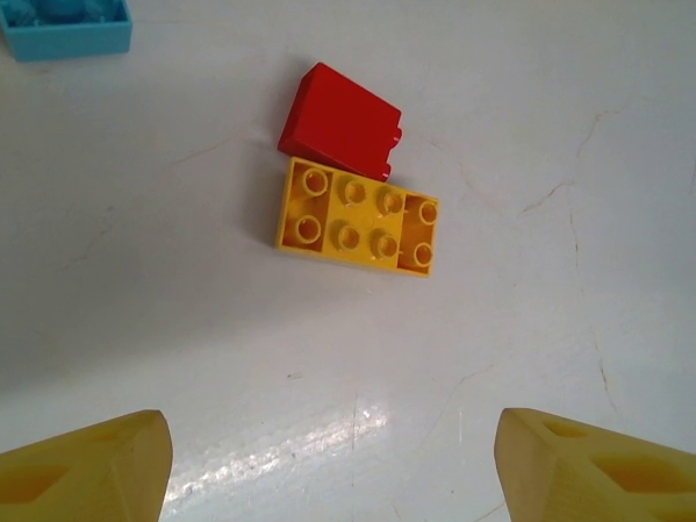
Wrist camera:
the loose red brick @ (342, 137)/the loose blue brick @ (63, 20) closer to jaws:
the loose red brick
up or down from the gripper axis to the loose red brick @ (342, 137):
up
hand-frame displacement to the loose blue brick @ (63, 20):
0.074 m to the left; 0.078 m up; 0.072 m forward
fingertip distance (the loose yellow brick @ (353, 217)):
0.086 m
